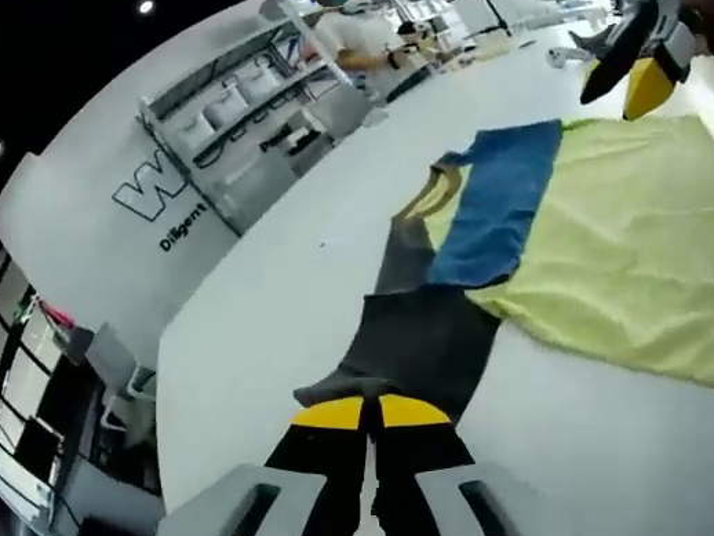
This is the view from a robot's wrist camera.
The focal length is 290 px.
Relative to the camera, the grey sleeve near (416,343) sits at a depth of 24 cm.
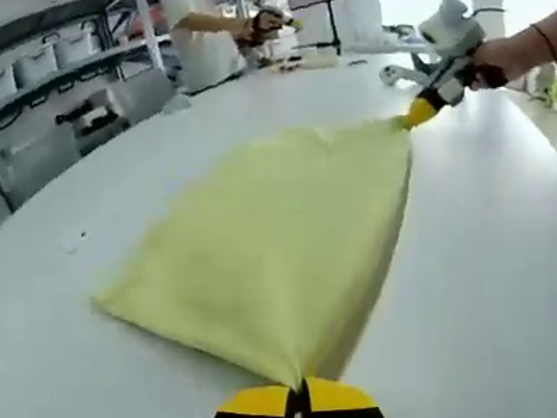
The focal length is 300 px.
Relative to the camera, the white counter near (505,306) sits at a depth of 13 cm.
